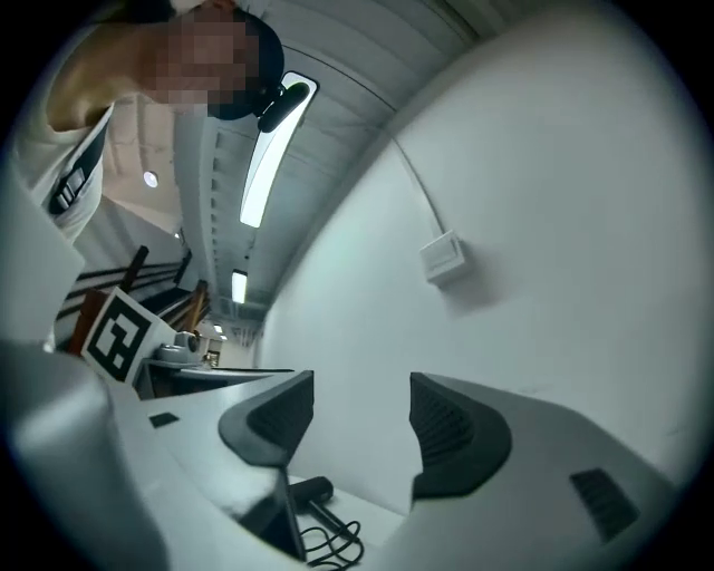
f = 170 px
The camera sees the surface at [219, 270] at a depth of 239.4 cm.
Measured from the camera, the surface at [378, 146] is 84.6 cm away.
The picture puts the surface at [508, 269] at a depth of 22.9 cm.
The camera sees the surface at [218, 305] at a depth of 321.7 cm.
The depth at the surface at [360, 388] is 44.9 cm.
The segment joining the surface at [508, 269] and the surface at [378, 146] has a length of 104.7 cm.
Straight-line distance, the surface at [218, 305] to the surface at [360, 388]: 427.1 cm.
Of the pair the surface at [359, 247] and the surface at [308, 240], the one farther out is the surface at [308, 240].
